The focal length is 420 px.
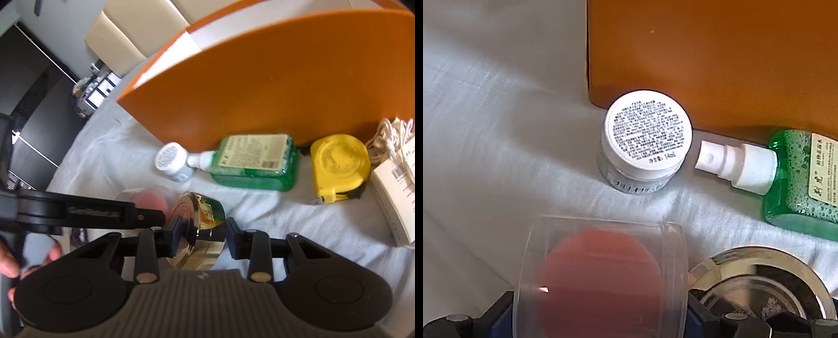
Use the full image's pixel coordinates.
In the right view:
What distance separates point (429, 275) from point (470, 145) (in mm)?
71

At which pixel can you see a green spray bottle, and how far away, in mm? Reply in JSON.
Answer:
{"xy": [827, 185], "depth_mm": 186}

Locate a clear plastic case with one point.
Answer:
(599,296)

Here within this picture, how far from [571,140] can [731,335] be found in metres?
0.138

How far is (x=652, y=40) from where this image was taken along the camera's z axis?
16.8 cm

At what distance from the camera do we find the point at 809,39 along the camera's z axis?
14.6 centimetres

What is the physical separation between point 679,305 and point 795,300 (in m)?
0.073

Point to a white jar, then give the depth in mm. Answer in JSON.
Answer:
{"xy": [646, 141], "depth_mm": 182}

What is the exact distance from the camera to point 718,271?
0.171 metres

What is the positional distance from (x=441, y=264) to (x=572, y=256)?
85 millimetres

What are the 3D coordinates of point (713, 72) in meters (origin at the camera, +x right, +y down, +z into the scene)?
(0.037, -0.043, 0.178)

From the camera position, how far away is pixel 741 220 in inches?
8.05

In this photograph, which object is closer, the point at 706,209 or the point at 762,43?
the point at 762,43

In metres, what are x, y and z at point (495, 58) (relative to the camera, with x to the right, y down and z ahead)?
(-0.080, -0.067, 0.233)

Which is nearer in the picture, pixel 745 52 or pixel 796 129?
pixel 745 52

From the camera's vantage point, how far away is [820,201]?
18.3 cm

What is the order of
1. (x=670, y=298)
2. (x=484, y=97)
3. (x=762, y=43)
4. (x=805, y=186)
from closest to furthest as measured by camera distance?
(x=670, y=298), (x=762, y=43), (x=805, y=186), (x=484, y=97)

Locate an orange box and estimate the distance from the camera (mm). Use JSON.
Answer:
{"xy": [765, 46], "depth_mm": 156}

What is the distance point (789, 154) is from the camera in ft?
0.638

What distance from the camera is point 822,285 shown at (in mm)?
165

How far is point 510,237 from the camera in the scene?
18.9cm
